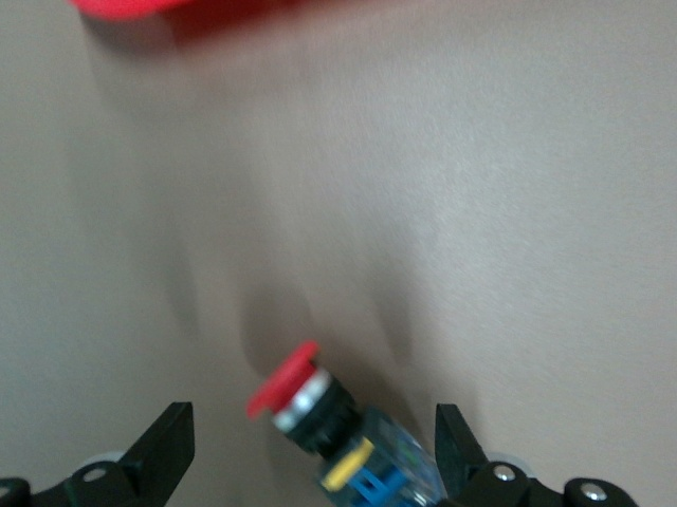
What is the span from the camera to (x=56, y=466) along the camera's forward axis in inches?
7.64

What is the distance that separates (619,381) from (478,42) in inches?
6.04

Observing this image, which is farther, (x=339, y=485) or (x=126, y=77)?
(x=126, y=77)

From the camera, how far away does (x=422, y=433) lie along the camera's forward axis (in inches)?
6.85

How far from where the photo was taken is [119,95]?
190 mm

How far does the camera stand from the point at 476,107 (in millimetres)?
173

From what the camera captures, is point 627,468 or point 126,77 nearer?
point 627,468

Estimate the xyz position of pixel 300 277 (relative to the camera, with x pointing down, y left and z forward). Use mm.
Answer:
(8, 18, 181)

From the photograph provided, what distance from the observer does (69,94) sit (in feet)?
0.63

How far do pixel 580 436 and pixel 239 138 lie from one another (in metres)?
0.19

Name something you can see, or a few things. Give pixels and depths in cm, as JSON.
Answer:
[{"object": "red button", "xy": [308, 396], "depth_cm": 14.4}]

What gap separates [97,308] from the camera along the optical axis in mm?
192

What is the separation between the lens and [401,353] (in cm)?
17.6

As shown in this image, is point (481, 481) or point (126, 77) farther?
point (126, 77)

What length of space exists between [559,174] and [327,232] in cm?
10.0

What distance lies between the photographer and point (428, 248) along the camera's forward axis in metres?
0.17

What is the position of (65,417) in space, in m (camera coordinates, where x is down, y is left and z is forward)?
(0.076, 0.132, 0.194)

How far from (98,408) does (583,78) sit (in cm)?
26.1
